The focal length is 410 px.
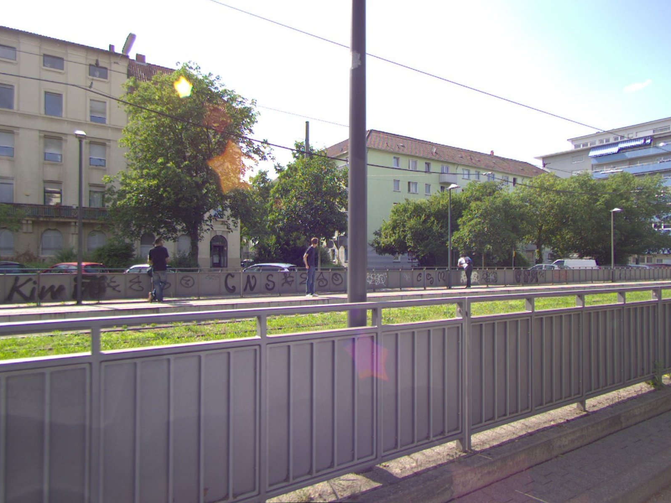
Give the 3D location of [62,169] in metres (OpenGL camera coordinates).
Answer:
(-21.72, 6.30, -31.85)

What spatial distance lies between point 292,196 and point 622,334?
74.2 ft

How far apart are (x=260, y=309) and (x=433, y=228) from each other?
2848 centimetres

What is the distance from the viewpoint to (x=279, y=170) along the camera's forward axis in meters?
47.6

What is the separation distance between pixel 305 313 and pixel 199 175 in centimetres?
1437

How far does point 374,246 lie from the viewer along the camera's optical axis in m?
43.4

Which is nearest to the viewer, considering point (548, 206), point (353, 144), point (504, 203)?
point (353, 144)

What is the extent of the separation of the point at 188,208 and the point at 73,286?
13829mm

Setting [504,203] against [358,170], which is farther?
[504,203]

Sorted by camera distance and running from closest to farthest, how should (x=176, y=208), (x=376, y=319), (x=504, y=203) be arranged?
1. (x=376, y=319)
2. (x=176, y=208)
3. (x=504, y=203)

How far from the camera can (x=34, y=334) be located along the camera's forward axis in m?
7.69

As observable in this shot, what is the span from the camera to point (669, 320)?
4490mm

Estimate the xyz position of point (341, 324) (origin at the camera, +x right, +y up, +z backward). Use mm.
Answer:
(132, -1594, -9364)

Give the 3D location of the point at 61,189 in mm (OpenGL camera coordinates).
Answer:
(-21691, 4760, -31772)

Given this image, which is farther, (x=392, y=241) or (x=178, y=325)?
(x=392, y=241)

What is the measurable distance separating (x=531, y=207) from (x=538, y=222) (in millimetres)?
3504

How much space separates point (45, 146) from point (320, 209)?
77.9 feet

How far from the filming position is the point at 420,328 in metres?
8.83

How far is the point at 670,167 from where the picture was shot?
72171 millimetres

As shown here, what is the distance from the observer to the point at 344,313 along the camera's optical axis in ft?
35.7

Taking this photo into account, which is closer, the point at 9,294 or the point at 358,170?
the point at 358,170

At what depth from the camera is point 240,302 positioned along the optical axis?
11.2 meters

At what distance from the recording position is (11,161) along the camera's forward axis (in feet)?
98.6
